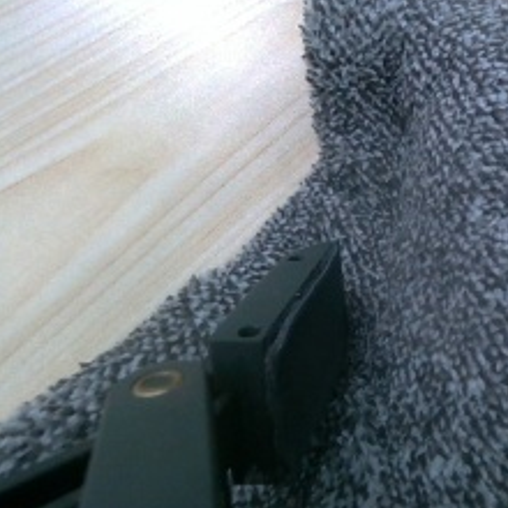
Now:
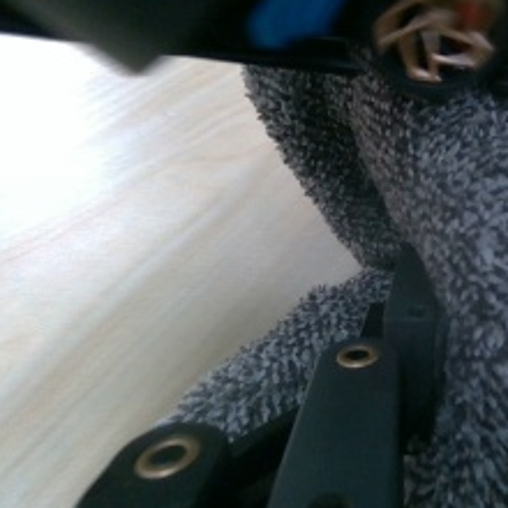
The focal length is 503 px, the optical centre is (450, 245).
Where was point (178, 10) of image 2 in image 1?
moved
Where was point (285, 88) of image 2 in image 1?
moved
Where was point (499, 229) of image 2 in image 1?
moved
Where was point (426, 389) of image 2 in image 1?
moved
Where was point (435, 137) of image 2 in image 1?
moved
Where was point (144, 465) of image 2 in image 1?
on the gripper
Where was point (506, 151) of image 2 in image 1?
moved
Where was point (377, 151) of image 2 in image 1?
moved
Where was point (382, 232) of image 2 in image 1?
moved
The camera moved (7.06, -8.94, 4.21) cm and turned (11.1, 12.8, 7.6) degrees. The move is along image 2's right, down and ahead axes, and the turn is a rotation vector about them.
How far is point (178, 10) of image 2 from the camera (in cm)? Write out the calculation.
Same point in image 1: it moved, so can't triangulate
Estimated depth ≈ 5.2 cm
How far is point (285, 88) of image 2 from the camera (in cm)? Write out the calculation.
Same point in image 1: it moved, so can't triangulate
Estimated depth ≈ 9.4 cm
